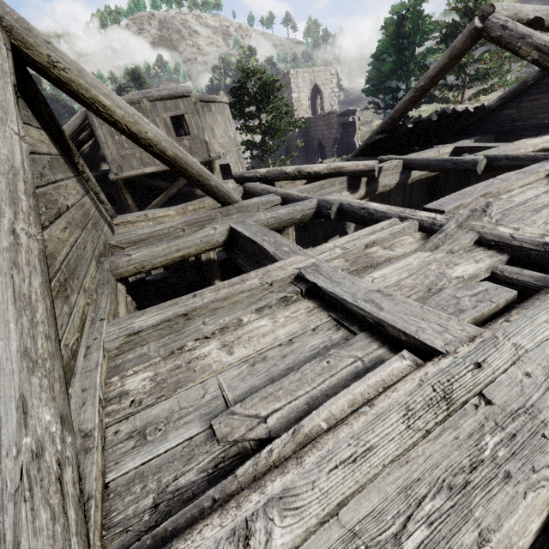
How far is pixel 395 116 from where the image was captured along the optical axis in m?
8.75

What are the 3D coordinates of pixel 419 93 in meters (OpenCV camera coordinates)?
(4.17, -5.23, 7.92)

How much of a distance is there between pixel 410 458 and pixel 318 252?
2604mm

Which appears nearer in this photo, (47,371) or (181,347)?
(47,371)

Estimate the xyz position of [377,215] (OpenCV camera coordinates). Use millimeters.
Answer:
(1733, -985, 4602)

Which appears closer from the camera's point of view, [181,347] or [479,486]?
[479,486]

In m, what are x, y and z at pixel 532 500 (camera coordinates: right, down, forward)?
(1.03, 0.91, 1.10)

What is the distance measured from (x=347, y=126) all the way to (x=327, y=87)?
544 centimetres

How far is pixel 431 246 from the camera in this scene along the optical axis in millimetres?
3461

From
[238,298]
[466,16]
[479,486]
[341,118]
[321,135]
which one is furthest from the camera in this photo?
[321,135]

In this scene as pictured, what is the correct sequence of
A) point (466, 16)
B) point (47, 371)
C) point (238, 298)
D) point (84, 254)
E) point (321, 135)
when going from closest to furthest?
point (47, 371), point (238, 298), point (84, 254), point (466, 16), point (321, 135)

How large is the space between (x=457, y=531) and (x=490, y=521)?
0.14 m

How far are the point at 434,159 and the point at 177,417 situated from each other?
9.20 meters

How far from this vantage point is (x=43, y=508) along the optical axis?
1.04 m

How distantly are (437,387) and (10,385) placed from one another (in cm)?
211

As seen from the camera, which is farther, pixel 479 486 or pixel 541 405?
pixel 541 405

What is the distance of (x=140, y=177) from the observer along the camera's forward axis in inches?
537

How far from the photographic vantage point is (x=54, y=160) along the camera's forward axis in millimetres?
4070

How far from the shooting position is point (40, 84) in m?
50.7

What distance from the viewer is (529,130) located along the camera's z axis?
962cm

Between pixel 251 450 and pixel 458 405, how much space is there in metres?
1.20

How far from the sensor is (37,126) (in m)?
3.89

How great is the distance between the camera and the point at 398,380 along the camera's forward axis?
1.71 meters
